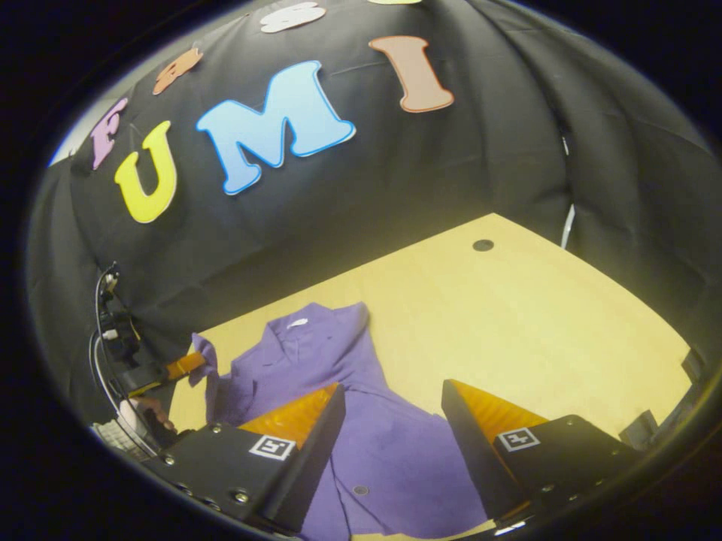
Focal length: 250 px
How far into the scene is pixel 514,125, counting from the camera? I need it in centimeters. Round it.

Close to 47 cm.

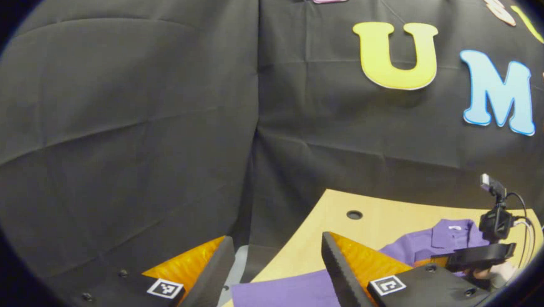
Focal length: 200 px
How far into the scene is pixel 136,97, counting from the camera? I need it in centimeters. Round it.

Close to 50 cm.

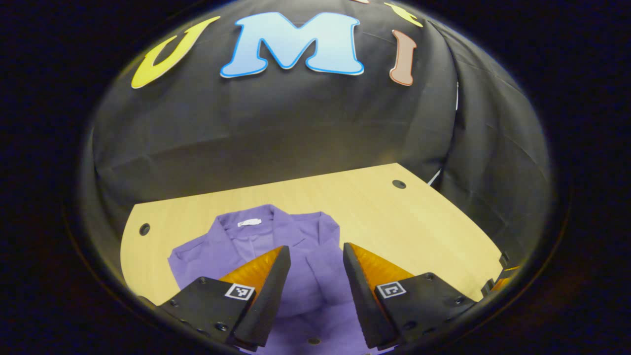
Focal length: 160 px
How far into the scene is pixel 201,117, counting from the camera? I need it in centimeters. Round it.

Close to 31 cm.

